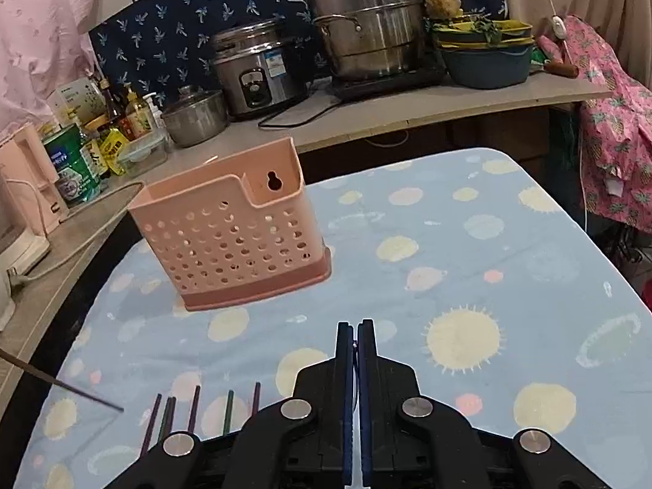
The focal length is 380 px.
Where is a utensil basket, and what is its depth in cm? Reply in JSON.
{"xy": [230, 226], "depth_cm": 35.9}
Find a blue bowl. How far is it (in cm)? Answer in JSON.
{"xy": [489, 68], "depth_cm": 73.0}
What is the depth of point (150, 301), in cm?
45.1
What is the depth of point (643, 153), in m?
0.73
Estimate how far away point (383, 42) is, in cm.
79.4
